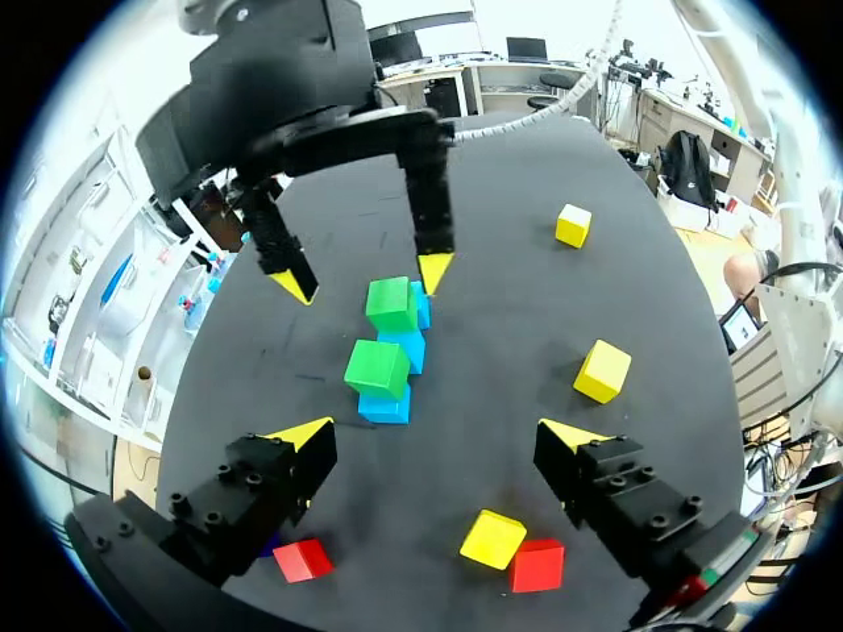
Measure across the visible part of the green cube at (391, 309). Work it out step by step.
Physical size ≈ 3.9 cm
Edges: (391, 278), (391, 332)
Size in the image = 332 - 278 = 54 px
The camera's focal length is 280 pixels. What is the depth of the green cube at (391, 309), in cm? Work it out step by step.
Depth = focal length · physical size / size in the image = 280 · 3.9 / 54 = 20.2 cm
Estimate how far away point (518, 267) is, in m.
0.258
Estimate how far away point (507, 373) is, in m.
0.207
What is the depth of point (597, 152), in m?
0.368
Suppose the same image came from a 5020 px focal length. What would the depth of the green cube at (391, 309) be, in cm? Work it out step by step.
Depth = focal length · physical size / size in the image = 5020 · 3.9 / 54 = 362.6 cm
